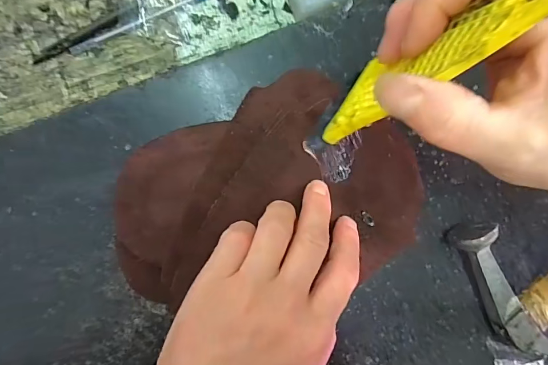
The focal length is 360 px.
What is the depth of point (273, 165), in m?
0.21
